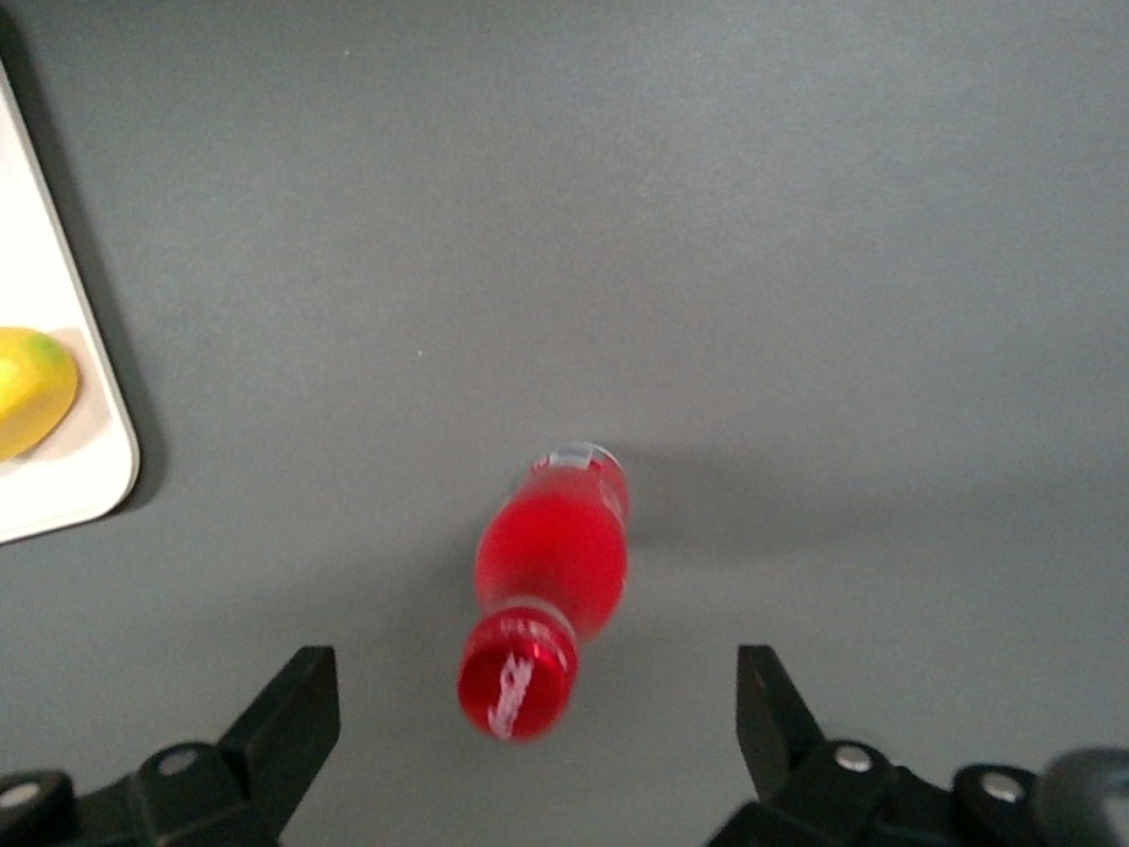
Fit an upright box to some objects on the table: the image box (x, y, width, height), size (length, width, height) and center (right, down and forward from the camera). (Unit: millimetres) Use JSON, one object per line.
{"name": "red bottle", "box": [459, 443, 171, 296], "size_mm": [46, 42, 175], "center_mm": [0, 38, 241]}

